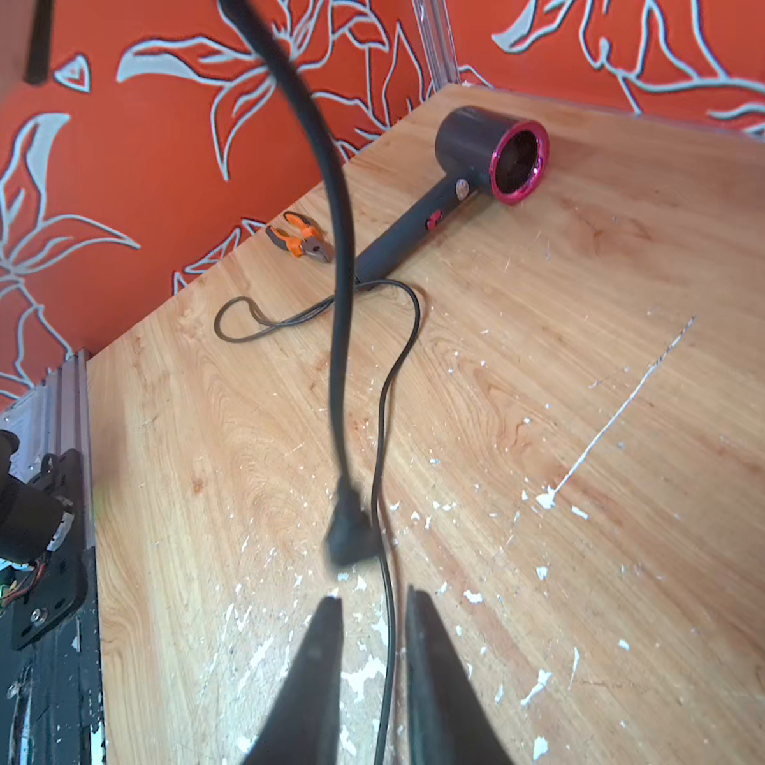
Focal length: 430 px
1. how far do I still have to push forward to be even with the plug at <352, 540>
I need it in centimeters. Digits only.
17.3
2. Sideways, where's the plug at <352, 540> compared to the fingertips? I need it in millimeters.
left 19
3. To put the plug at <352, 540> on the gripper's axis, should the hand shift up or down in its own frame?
down
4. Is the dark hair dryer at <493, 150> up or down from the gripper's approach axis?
up
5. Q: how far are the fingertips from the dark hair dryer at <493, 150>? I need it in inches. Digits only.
17.2
